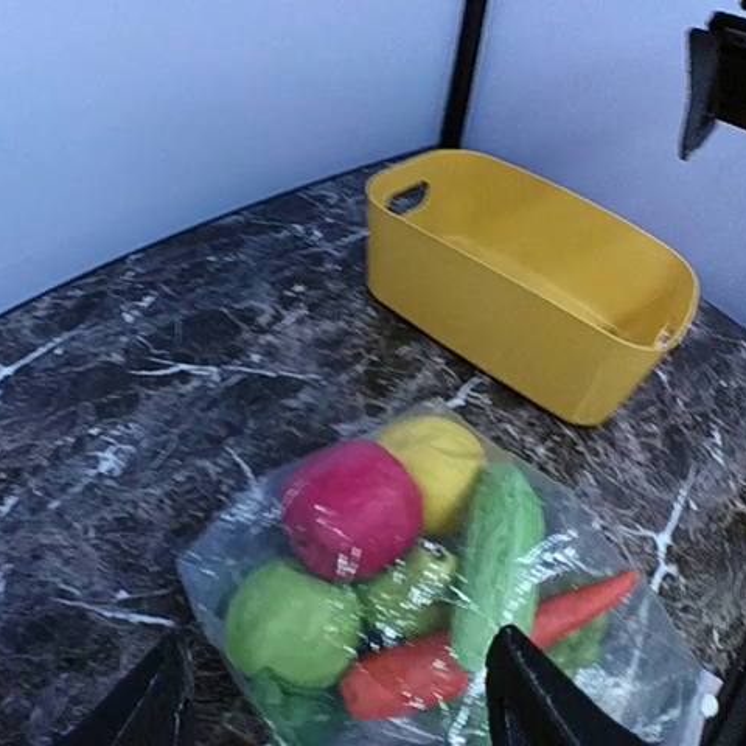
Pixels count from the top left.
Is the basket at (569, 319) to the right of the tool center point of the end effector? (Y/N)
Y

Would a 10 centimeters advance along the gripper axis move the fingertips beyond the level of the red round fruit at (352, 504)? (Y/N)
N

which direction does the basket at (569, 319) need to be dragged to reach the red round fruit at (352, 504), right or left?
left

Compared to the red round fruit at (352, 504), which way vertically is the basket at (569, 319) in the image, down or up?
up

